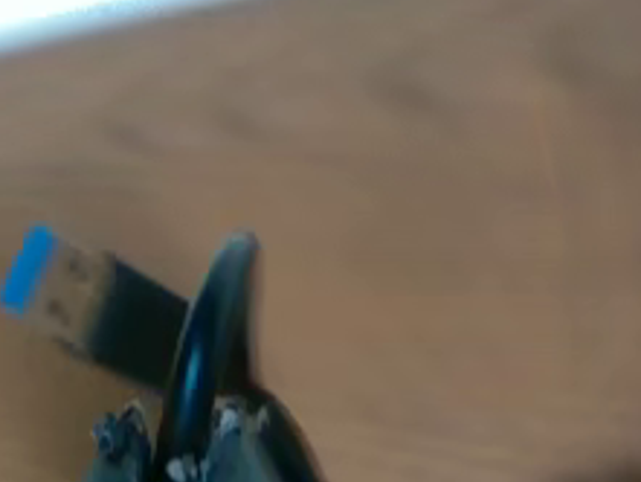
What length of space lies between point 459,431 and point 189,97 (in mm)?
263

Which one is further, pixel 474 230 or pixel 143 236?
pixel 143 236

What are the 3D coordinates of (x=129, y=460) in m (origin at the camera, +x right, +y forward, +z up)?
(-0.018, 0.088, -0.020)

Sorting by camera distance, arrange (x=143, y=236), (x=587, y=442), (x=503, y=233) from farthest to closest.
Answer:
(x=143, y=236) > (x=503, y=233) > (x=587, y=442)

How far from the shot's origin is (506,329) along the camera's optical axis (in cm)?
47.4

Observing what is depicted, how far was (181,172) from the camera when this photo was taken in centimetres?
57.6

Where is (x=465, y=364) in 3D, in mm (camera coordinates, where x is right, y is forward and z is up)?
(67, 476, -58)

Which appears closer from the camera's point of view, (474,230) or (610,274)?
(610,274)

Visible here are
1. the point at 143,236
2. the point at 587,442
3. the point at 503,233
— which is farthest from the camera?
the point at 143,236

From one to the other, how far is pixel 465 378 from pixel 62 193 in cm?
29.1

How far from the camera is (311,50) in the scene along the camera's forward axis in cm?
56.6

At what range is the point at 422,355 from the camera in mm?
486

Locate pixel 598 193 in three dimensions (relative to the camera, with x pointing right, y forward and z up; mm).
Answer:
(129, 476, 24)

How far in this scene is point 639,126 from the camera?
47.8 centimetres

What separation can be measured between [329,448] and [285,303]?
8.0 cm

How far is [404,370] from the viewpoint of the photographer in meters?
0.49

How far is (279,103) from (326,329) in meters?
0.14

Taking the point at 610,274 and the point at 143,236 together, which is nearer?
the point at 610,274

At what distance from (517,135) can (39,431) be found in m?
0.32

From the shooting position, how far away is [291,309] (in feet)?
1.71

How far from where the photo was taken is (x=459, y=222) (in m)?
0.50

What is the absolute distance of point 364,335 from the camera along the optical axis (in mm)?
500

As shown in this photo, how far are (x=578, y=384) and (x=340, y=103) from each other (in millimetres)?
198
